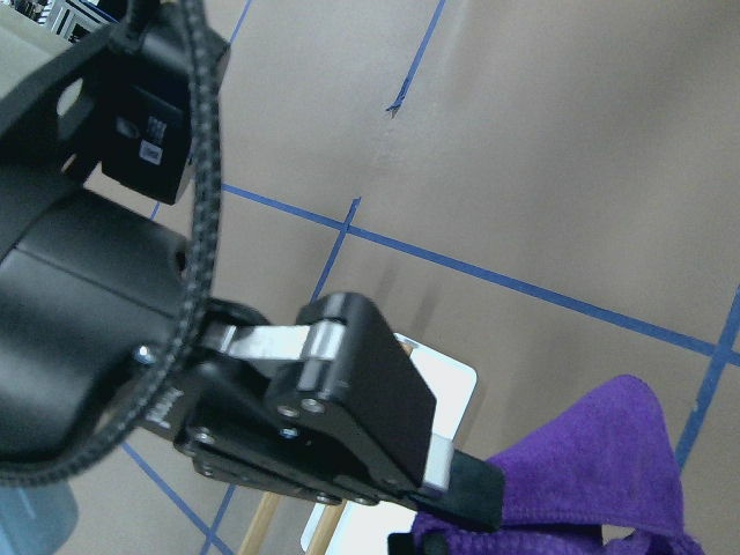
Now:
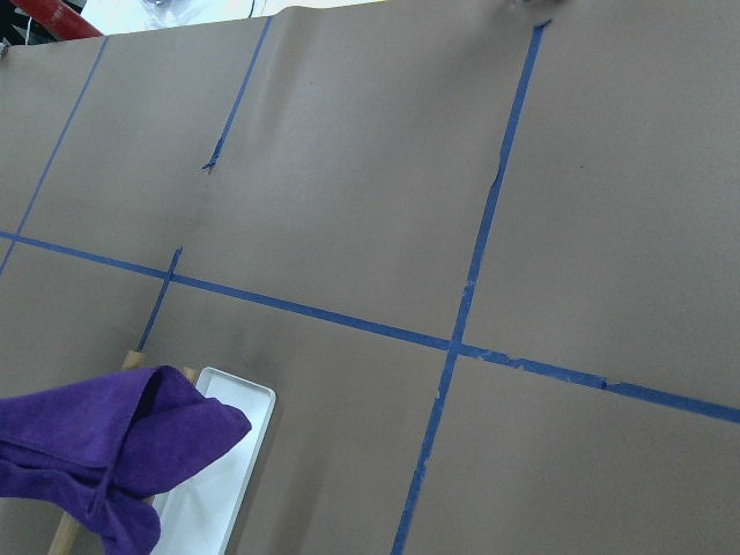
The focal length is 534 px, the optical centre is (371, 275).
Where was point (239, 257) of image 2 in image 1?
[431, 214]
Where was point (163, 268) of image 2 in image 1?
[339, 218]
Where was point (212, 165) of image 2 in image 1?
[397, 108]
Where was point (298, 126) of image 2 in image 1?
[508, 67]
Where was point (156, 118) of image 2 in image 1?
[329, 50]
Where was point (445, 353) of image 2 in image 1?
[707, 358]
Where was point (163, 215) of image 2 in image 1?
[338, 160]
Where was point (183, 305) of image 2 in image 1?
[362, 261]
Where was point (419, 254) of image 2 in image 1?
[673, 235]
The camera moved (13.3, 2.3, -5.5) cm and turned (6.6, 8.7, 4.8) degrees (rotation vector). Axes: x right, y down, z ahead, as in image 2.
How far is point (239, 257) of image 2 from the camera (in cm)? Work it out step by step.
In image 1: (431, 214)
Lens distortion: small
Corrected for the turn = (431, 214) rotated by (-6.6, -8.7, -4.8) degrees = (347, 275)
Parallax in x = 347 - 239 = 108 px
Pixels from centre = 347 - 371 = -24 px
Depth = (focal length * move right - pixels from centre * move ahead) / parallax = (534 * 13.3 - (-24) * (-5.5)) / 108 = (7102.2 - 132) / 108 = 6970.2 / 108 = 64.5 cm
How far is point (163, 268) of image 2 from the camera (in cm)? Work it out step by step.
In image 1: (339, 218)
Lens distortion: small
Corrected for the turn = (339, 218) rotated by (-6.6, -8.7, -4.8) degrees = (254, 286)
Parallax in x = 254 - 163 = 91 px
Pixels from centre = 254 - 371 = -117 px
Depth = (focal length * move right - pixels from centre * move ahead) / parallax = (534 * 13.3 - (-117) * (-5.5)) / 91 = (7102.2 - 643.5) / 91 = 6458.7 / 91 = 71.0 cm
